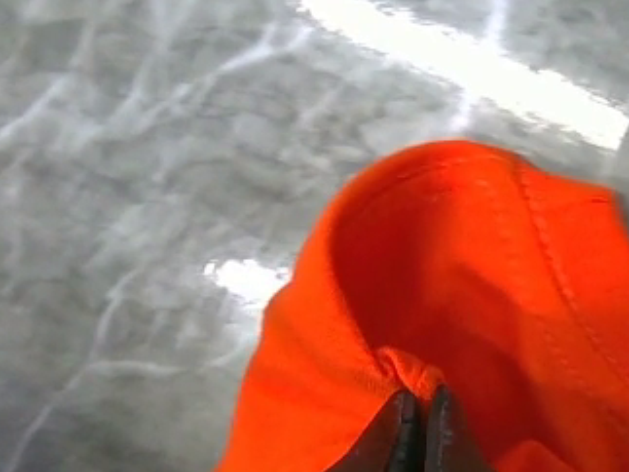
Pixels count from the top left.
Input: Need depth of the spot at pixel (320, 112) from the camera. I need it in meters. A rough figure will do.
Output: 0.19 m.
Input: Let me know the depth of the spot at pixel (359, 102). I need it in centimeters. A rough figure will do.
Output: 19 cm.
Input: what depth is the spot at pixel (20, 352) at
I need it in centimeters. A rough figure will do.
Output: 24 cm.
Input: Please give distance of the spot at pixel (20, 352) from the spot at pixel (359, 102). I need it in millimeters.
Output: 132 mm.
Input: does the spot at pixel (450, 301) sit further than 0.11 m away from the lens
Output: Yes.
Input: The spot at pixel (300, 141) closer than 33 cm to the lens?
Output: Yes.
